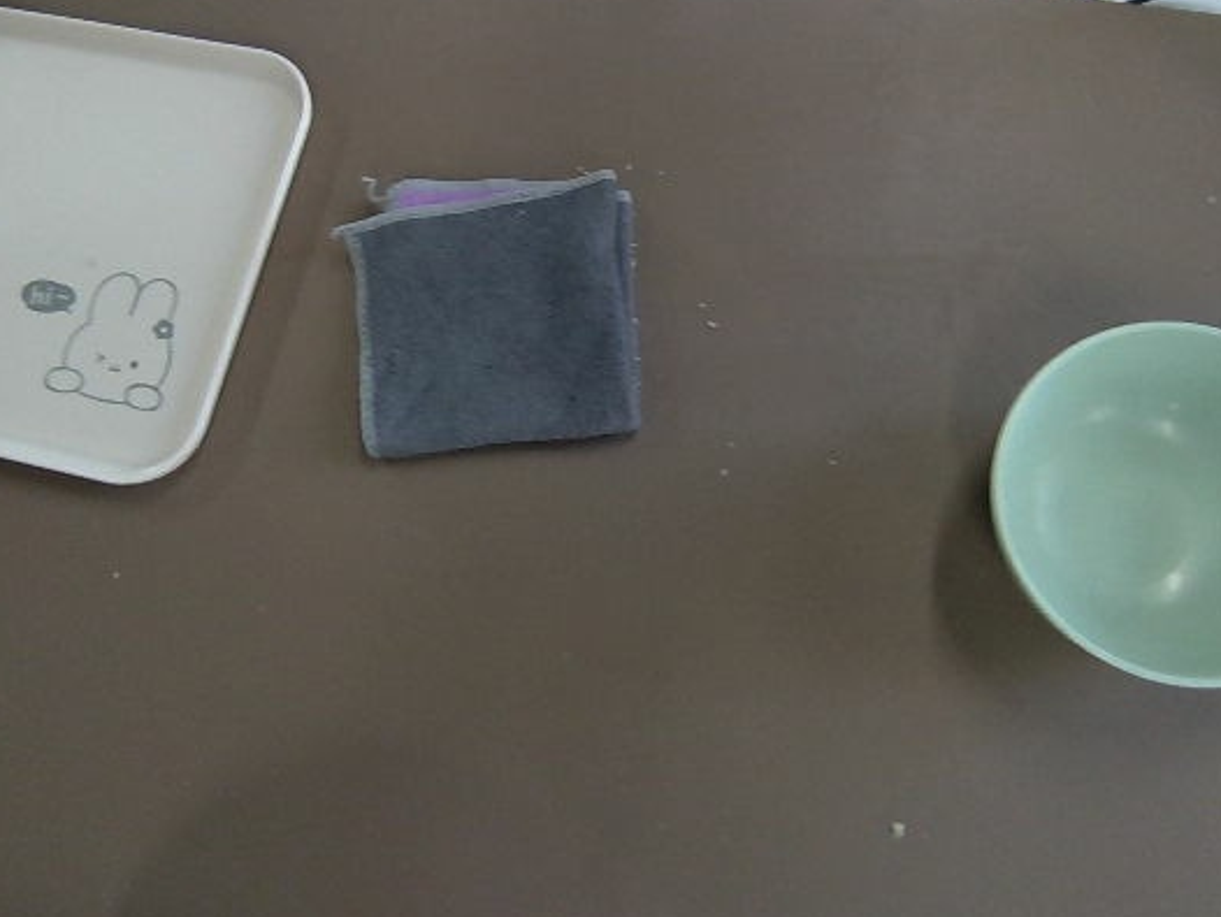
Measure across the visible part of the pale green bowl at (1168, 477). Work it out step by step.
Real span: about 13.1 cm
Edges: (1168, 323), (1168, 681)
Span in pixels = 681 - 323 = 358 px
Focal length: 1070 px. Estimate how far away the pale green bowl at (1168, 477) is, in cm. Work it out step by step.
Distance from the camera = focal length * real span / span in pixels = 1070 * 13.1 / 358 = 39.2 cm
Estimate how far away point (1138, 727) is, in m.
0.422
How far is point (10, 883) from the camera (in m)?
0.446
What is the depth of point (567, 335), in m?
0.475
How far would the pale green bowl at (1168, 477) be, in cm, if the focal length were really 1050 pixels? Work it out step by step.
Distance from the camera = focal length * real span / span in pixels = 1050 * 13.1 / 358 = 38.4 cm
